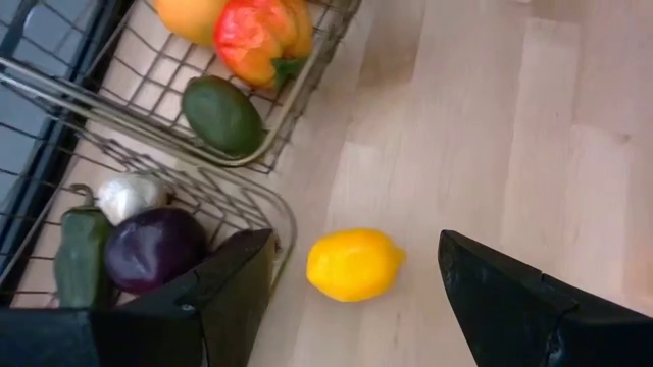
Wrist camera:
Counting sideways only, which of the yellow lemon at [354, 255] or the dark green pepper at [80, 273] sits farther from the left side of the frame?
the yellow lemon
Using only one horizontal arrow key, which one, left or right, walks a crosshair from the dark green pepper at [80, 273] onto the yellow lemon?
right
